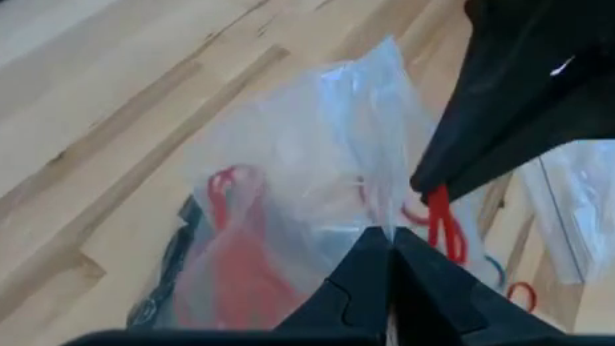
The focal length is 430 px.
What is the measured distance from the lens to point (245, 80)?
0.382 meters

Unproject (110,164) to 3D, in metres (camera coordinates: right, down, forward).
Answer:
(-0.141, -0.006, 0.319)

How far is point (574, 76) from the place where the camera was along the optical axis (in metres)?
0.135

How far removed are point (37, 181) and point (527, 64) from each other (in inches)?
12.13

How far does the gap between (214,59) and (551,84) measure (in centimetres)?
30.7

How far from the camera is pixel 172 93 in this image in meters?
0.359

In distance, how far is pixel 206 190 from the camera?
0.319 metres

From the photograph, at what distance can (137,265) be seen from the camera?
29.0 centimetres

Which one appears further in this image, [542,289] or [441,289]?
[542,289]

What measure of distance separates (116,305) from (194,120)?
0.149 metres

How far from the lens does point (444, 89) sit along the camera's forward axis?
43.0cm

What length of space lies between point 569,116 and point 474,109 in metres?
0.030

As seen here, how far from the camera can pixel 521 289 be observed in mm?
337

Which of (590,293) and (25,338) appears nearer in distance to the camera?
(25,338)

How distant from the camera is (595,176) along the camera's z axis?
1.349ft

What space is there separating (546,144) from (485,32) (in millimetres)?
46

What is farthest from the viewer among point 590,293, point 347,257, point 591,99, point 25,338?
point 590,293

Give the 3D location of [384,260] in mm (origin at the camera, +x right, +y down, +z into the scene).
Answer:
(15, 17, 84)

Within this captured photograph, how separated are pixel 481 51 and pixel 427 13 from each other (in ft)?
1.220

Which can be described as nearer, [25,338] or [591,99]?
[591,99]

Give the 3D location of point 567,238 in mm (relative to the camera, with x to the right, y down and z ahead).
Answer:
(233, 59, 368)

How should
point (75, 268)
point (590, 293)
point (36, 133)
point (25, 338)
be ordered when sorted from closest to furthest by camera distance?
1. point (25, 338)
2. point (75, 268)
3. point (36, 133)
4. point (590, 293)

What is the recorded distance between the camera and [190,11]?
40.6cm
